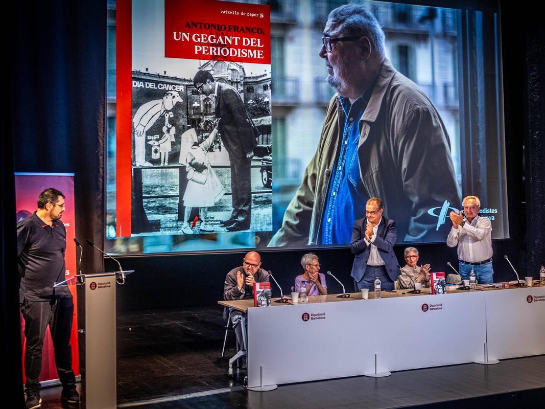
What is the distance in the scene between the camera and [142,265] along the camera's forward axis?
6.46m

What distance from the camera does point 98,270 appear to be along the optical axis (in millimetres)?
5192

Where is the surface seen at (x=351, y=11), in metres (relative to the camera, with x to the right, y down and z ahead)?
(0.87, -2.11, 6.88)

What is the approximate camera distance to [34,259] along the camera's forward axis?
14.1ft

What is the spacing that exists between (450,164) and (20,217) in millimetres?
4770

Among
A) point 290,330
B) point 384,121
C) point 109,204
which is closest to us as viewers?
point 290,330

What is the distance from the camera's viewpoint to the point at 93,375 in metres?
3.97

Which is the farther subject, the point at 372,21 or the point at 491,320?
the point at 372,21

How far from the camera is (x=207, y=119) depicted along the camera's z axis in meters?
6.29

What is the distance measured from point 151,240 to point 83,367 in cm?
231

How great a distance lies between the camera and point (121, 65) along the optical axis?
5969 millimetres

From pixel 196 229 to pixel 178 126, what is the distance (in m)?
1.04

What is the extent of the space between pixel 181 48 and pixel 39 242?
8.79ft

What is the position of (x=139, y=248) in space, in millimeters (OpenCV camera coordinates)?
(-1286, 421, 6088)

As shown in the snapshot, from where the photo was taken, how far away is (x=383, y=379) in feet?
15.3

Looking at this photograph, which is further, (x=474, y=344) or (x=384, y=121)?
(x=384, y=121)

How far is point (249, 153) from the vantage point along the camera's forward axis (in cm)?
645

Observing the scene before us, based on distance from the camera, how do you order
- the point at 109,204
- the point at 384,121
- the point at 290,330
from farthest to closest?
the point at 384,121 > the point at 109,204 > the point at 290,330

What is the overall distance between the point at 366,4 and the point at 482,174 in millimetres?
2400

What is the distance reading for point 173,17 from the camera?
6.19 m

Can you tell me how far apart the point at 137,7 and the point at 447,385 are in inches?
172

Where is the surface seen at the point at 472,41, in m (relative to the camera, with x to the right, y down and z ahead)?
(2.39, -1.95, 7.48)

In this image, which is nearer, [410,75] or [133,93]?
[133,93]
